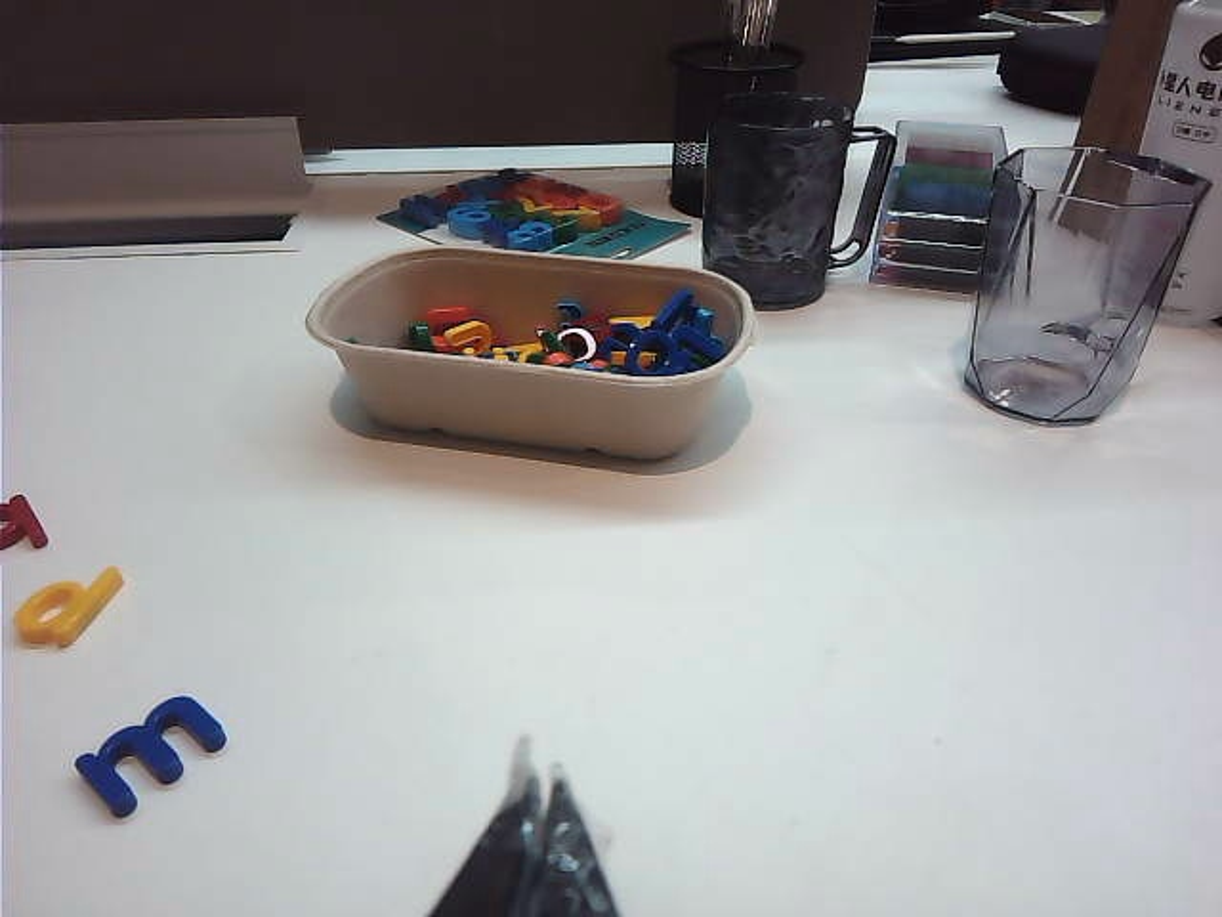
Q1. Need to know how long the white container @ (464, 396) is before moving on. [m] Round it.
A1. About 0.17 m.

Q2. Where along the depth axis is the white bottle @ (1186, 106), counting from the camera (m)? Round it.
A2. The depth is 0.41 m.

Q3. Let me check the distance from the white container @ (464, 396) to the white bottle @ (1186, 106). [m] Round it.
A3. My estimate is 0.37 m.

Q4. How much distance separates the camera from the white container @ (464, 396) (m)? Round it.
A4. I'd say 0.35 m.

